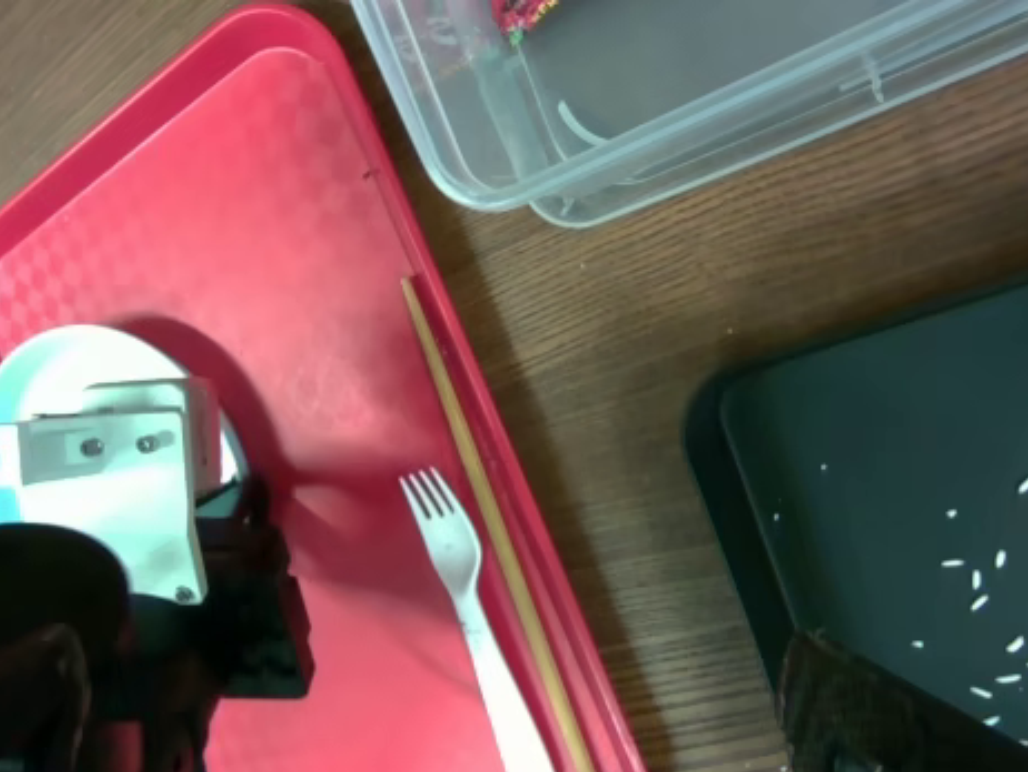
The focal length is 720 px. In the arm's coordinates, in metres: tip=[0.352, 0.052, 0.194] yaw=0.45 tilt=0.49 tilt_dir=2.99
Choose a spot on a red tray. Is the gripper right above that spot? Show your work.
Red tray: pixel (212, 232)
Where the gripper would land: (646, 412)
Gap right in the picture ≈ -0.206 m
Gap up in the picture ≈ 0.073 m
Picture right, in the arm's axes = (cos(yaw), sin(yaw)) = (cos(0.45), sin(0.45)) = (0.900, 0.435)
Picture up, in the arm's axes = (-sin(yaw), cos(yaw)) = (-0.435, 0.900)
Move = gap right × picture right + gap up × picture up = -0.206 × (0.900, 0.435) + 0.073 × (-0.435, 0.900) = (-0.217, -0.024) m
Goal = tip + move = (0.352, 0.052) + (-0.217, -0.024) = (0.135, 0.028) m
Distance to move = √((-0.217)² + (-0.024)²) = 0.218 m
Lined up (within 0.02 m)? 0.218 ≥ 0.02, so no
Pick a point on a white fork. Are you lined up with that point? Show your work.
White fork: pixel (450, 537)
Where the gripper would land: (646, 412)
Gap right in the picture ≈ -0.079 m
Gap up in the picture ≈ -0.060 m
Picture right, in the arm's axes = (cos(yaw), sin(yaw)) = (cos(0.45), sin(0.45)) = (0.900, 0.435)
Picture up, in the arm's axes = (-sin(yaw), cos(yaw)) = (-0.435, 0.900)
Move = gap right × picture right + gap up × picture up = -0.079 × (0.900, 0.435) + (-0.060) × (-0.435, 0.900) = (-0.045, -0.088) m
Goal = tip + move = (0.352, 0.052) + (-0.045, -0.088) = (0.307, -0.036) m
Distance to move = √((-0.045)² + (-0.088)²) = 0.099 m
Lined up (within 0.02 m)? 0.099 ≥ 0.02, so no
